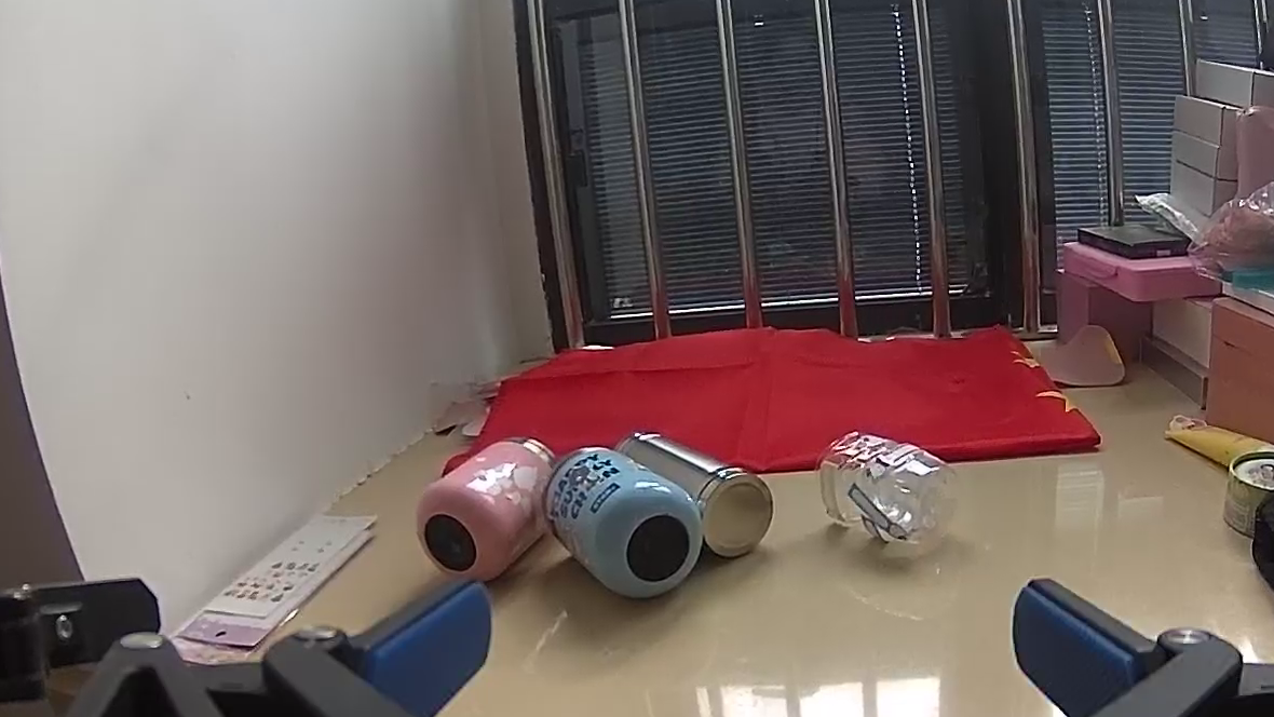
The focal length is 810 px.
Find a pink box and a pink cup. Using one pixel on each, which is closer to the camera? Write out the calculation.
Pink box: pixel (1143, 281), depth ≈ 81.8 cm
Pink cup: pixel (478, 519), depth ≈ 53.1 cm
Depths: 53.1 < 81.8
Closer: pink cup
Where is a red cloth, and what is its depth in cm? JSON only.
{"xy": [760, 397], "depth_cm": 84.6}
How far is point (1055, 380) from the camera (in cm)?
88.9
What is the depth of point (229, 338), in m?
0.591
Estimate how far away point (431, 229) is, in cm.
98.4
